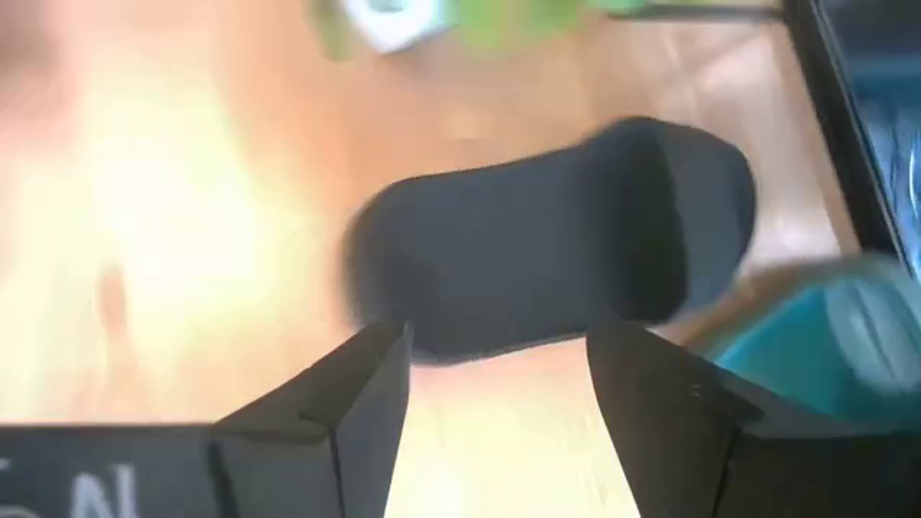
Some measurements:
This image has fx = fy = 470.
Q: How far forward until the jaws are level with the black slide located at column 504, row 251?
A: 0.103 m
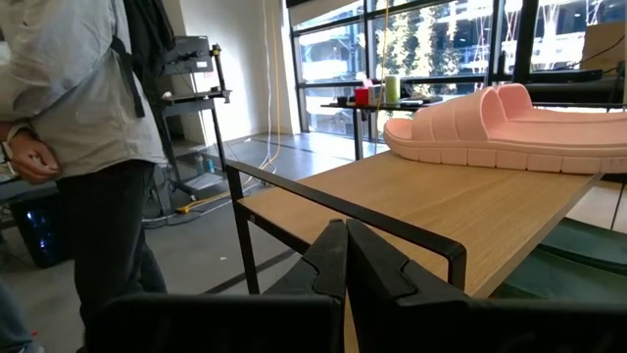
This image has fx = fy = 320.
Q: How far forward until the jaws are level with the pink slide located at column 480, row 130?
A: 0.177 m
